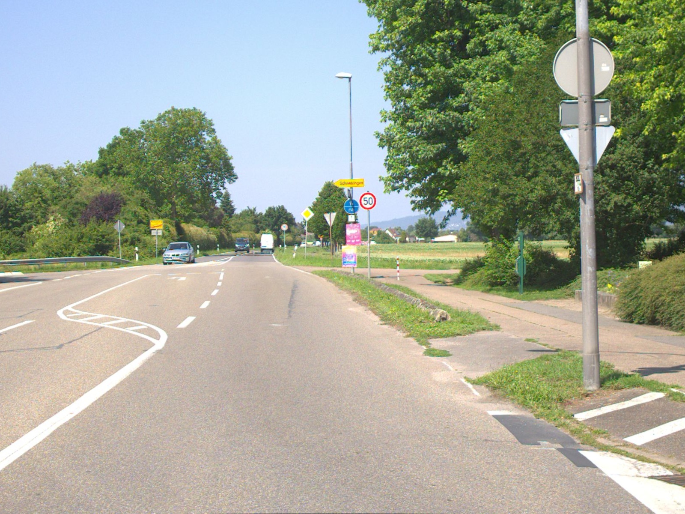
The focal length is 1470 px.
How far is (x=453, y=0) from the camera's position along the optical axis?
170 ft

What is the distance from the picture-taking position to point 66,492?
895 centimetres

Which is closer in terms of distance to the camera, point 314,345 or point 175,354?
point 175,354

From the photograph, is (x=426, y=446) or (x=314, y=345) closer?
(x=426, y=446)

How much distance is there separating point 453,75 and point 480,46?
1433 mm

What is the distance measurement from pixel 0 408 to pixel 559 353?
8313mm

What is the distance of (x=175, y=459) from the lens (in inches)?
399

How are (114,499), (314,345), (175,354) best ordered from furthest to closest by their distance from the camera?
(314,345), (175,354), (114,499)

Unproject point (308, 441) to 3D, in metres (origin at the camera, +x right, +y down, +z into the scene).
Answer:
(-0.27, 1.41, 11.26)

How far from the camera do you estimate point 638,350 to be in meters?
19.7

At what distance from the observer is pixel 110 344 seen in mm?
20102

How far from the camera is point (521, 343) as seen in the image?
68.1ft

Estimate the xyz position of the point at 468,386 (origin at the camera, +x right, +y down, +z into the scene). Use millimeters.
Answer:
(1318, 1347, 15375)

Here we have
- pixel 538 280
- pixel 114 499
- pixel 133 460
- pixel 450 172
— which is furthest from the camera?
pixel 450 172

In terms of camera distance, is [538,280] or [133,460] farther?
[538,280]

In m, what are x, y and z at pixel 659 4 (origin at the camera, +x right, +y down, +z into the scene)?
(9.04, -7.15, 41.90)

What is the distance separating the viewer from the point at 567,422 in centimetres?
1245

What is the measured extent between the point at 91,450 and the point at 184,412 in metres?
2.60

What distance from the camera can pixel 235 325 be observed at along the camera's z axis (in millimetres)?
24277

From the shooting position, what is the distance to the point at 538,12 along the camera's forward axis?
47810 mm

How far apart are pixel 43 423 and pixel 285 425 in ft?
6.50

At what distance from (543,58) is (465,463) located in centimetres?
3652

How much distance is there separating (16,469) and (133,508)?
1.59m
